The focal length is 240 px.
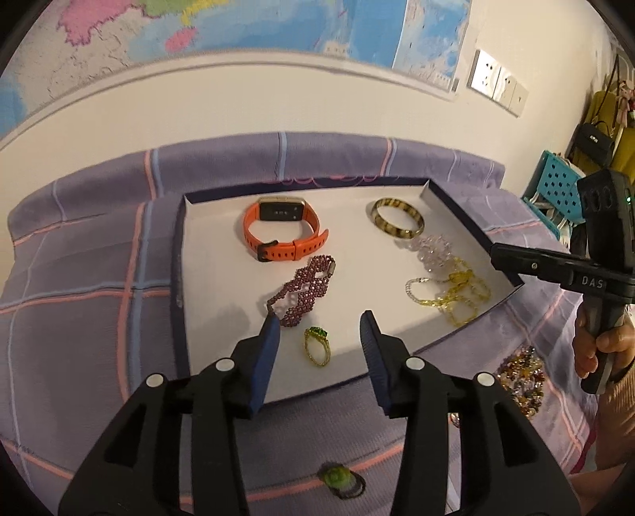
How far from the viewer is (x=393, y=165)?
36.0 centimetres

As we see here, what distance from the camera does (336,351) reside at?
15.2 cm

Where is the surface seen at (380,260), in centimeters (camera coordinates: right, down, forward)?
(5.5, 0.3, 21.4)

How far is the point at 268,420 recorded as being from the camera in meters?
0.115

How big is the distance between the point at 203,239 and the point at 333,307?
12.5 cm

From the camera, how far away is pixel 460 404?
6.2 centimetres

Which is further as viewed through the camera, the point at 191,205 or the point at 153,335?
the point at 191,205

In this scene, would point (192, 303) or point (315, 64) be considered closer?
point (192, 303)

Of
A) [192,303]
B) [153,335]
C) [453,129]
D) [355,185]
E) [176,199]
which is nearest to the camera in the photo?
[153,335]

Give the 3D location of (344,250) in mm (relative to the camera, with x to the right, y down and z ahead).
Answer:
(23, -6, 215)

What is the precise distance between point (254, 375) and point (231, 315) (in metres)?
0.090

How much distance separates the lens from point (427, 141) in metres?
0.373

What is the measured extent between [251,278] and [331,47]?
284mm

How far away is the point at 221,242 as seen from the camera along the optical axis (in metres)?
0.197

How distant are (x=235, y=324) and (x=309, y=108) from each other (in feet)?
0.894

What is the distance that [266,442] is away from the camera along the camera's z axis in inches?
4.14

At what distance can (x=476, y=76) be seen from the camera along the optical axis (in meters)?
0.284
